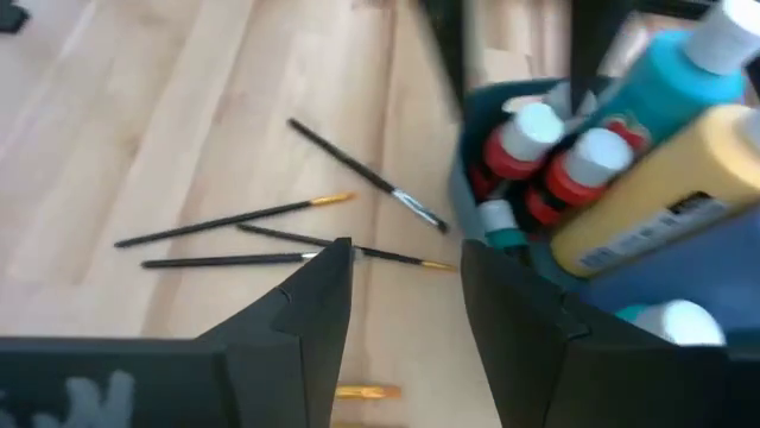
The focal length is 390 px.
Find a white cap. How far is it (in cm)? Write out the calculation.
Location: (600, 155)
Edge pixels: (582, 136), (610, 178)
Size in pixels = √((610 - 582)² + (178 - 136)²) = 50 px
True size ≈ 2.8 cm
Distance from the camera = focal length × true size / size in pixels = 390 × 2.8 / 50 = 21.8 cm
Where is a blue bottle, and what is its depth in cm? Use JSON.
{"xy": [684, 77], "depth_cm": 18.1}
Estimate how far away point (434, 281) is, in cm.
27.2
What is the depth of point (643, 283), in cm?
21.6
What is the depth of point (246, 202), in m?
0.280
